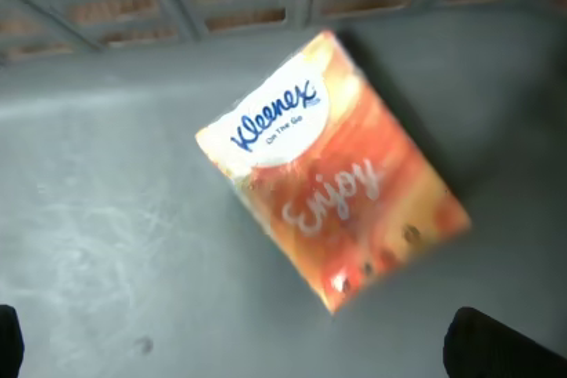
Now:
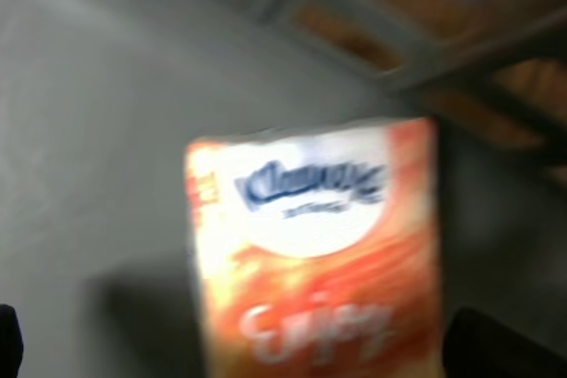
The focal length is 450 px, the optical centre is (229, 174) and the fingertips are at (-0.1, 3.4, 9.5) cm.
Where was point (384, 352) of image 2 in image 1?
[383, 188]
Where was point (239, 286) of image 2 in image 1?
[268, 198]
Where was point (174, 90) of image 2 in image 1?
[179, 109]
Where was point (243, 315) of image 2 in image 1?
[281, 213]
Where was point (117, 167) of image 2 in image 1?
[175, 172]
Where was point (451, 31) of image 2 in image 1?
out of view
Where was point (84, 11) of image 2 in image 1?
[106, 99]
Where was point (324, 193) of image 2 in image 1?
[286, 114]
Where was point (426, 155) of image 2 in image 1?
[336, 51]
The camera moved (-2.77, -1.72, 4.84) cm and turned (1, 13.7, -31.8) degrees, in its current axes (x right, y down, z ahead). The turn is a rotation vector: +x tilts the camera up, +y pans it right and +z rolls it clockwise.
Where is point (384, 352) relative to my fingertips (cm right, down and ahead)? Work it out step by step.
Same point in image 1: (383, 188)
Lens distortion: small
Corrected for the turn = (383, 188) rotated by (-1, -13.7, 31.8) degrees = (244, 242)
Parallax in x = 244 - 384 = -140 px
Pixels from centre = 244 - 229 = 15 px
Depth = (focal length * move right - pixels from centre * move ahead) / parallax = (450 * (-2.77) - 15 * 4.84) / (-140) = (-1246.5 - 72.6) / (-140) = -1319.1 / (-140) = 9.4 cm
Right of the camera = (x - centre x) * depth / focal length = (384 - 229) * 9.4 / 450 = 3.2 cm
Down from the camera = (y - centre y) * depth / focal length = (352 - 174) * 9.4 / 450 = 3.7 cm
From the fingertips = (right, down, depth) - fingertips = (3.2, 3.7, 9.4) - (-0.1, 3.4, 9.5) = (3.3, 0.3, -0.1) cm
If I closed now, would that point be between the fingertips? maybe
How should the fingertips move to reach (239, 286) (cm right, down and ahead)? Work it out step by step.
Same point in image 1: (268, 198)
Lens distortion: small
Corrected for the turn = (268, 198) rotated by (-1, -13.7, 31.8) degrees = (144, 194)
Parallax in x = 144 - 239 = -95 px
Pixels from centre = 144 - 229 = -85 px
Depth = (focal length * move right - pixels from centre * move ahead) / parallax = (450 * (-2.77) - (-85) * 4.84) / (-95) = (-1246.5 - (-411.4)) / (-95) = -835.1 / (-95) = 8.8 cm
Right of the camera = (x - centre x) * depth / focal length = (239 - 229) * 8.8 / 450 = 0.2 cm
Down from the camera = (y - centre y) * depth / focal length = (286 - 174) * 8.8 / 450 = 2.2 cm
From the fingertips = (right, down, depth) - fingertips = (0.2, 2.2, 8.8) - (-0.1, 3.4, 9.5) = (0.3, -1.2, -0.7) cm
If I closed now, would that point be between the fingertips? maybe
